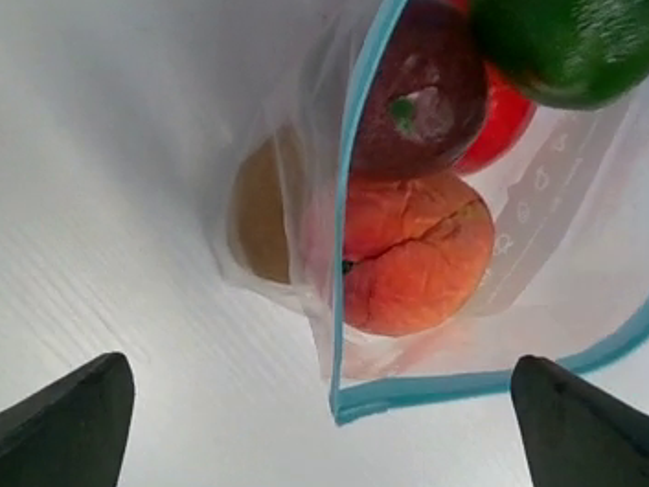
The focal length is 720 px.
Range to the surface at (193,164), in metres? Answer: 0.312
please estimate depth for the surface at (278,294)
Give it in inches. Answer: 13.0
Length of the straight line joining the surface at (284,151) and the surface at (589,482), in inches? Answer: 8.4
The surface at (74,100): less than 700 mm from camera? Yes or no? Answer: Yes.
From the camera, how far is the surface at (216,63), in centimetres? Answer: 30.7
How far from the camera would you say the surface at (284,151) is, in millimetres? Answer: 301
